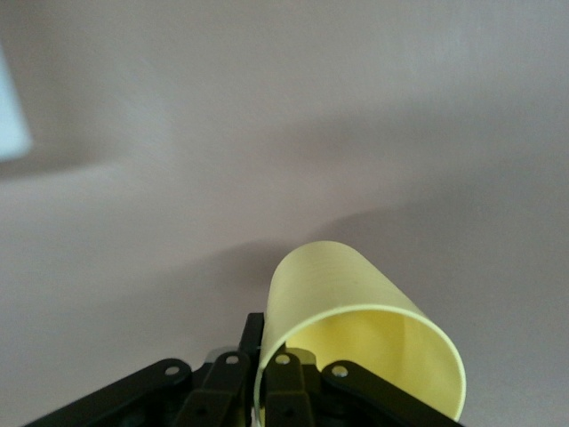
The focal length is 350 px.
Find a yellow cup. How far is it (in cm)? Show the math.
Position in the image: (332, 307)
Endpoints: (263, 333), (439, 329)
Size in pixels = sqrt((439 - 263)^2 + (333 - 329)^2) = 176 px
True size: about 6.7 cm
Distance = focal length * true size / size in pixels = 350 * 6.7 / 176 = 13.3 cm
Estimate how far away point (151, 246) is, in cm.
24.4
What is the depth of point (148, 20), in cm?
21.0
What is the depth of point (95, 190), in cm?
23.2
